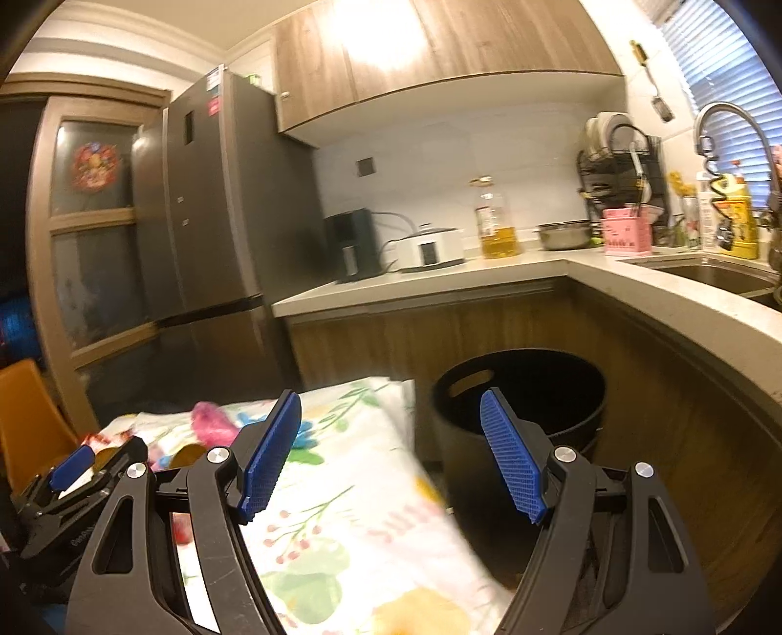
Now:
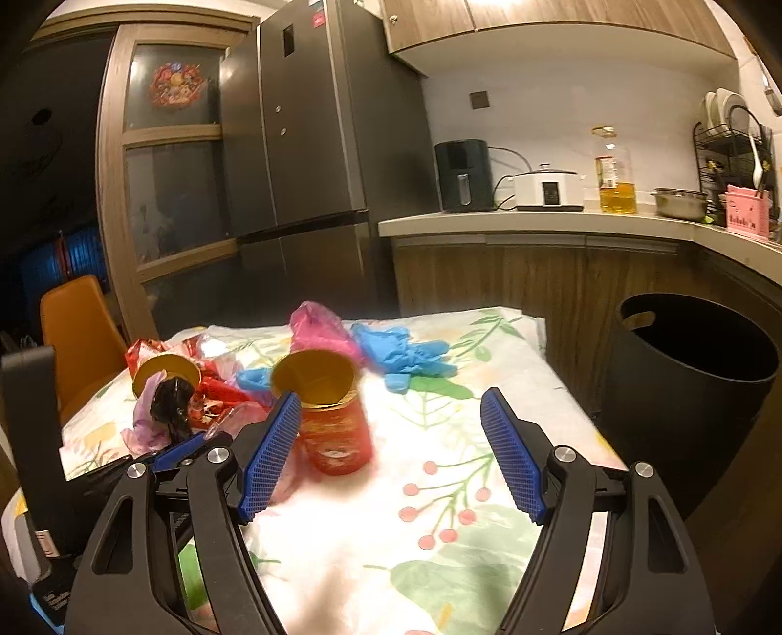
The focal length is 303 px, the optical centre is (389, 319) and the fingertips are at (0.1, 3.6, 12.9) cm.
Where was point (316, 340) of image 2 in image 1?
[208, 431]
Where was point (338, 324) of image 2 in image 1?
[224, 417]
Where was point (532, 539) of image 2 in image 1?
[347, 557]
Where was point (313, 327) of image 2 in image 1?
[206, 421]
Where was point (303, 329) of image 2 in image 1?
[198, 424]
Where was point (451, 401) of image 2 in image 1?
[307, 467]
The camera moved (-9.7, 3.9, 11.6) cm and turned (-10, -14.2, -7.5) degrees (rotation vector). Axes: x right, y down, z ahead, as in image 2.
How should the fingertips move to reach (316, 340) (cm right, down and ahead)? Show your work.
Same point in image 1: (208, 431)
Lens distortion: too large to triangulate
Depth by eye ≈ 30.7 cm
Right of the camera = (x - centre x) · depth / focal length = (316 - 389) · 30.7 / 303 = -7.4 cm
Down from the camera = (y - centre y) · depth / focal length = (340 - 319) · 30.7 / 303 = 2.1 cm
Offset = (right, down, depth) - fingertips = (-7.4, 2.1, 30.7) - (0.1, 3.6, 12.9) = (-7.5, -1.5, 17.8) cm
Would the fingertips close on that exact spot? no
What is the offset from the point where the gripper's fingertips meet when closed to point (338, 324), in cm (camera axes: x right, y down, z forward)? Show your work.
Same point in image 1: (224, 417)
Lens distortion: too large to triangulate
Depth by eye ≈ 34.6 cm
Right of the camera = (x - centre x) · depth / focal length = (338 - 389) · 34.6 / 303 = -5.8 cm
Down from the camera = (y - centre y) · depth / focal length = (324 - 319) · 34.6 / 303 = 0.6 cm
Offset = (right, down, depth) - fingertips = (-5.8, 0.6, 34.6) - (0.1, 3.6, 12.9) = (-5.9, -3.0, 21.7) cm
Would the fingertips close on that exact spot? no
